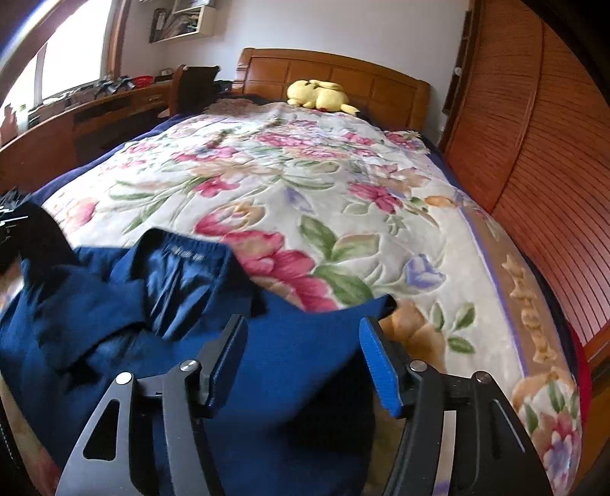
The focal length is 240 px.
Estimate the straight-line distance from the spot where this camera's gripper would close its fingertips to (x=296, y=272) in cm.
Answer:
23.0

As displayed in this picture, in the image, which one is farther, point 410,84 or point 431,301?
point 410,84

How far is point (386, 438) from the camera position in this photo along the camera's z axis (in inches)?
7.62

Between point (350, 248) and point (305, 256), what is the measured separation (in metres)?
0.092

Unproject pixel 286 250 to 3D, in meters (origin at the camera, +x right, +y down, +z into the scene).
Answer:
(-0.026, -0.018, 0.389)

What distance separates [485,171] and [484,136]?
0.194m

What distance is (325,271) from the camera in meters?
0.374

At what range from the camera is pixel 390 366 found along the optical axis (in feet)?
0.249

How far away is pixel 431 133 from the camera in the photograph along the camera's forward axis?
4.715ft

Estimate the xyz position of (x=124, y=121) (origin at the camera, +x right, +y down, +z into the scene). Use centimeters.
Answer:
(-112.8, -89.3, 98.7)

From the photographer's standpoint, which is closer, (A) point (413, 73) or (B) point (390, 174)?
(B) point (390, 174)

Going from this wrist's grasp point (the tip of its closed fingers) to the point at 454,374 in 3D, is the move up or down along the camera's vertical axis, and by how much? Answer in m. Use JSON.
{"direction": "down", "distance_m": 0.126}

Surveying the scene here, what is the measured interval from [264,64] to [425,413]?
1980mm

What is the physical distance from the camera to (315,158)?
0.720 m

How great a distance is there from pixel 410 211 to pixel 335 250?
0.959 feet

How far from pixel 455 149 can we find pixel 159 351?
4.901 ft

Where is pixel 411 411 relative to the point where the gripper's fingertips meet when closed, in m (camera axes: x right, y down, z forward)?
(0.033, 0.010, -0.072)

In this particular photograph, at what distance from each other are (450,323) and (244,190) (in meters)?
0.484

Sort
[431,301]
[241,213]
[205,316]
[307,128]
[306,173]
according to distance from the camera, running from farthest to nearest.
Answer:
1. [307,128]
2. [306,173]
3. [241,213]
4. [431,301]
5. [205,316]

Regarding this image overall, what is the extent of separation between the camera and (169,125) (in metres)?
0.867

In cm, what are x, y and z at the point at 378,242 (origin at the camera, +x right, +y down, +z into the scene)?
(15.2, -3.8, 45.4)

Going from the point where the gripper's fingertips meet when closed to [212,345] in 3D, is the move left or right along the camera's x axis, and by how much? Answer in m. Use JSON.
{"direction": "left", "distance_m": 0.037}

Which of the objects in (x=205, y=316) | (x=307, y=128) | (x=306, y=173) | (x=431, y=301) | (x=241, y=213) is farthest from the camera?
(x=307, y=128)

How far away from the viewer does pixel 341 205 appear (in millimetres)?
531

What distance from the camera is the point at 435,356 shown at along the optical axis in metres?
0.284

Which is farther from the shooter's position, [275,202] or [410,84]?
[410,84]

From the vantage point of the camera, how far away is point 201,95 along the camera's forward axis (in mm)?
1092
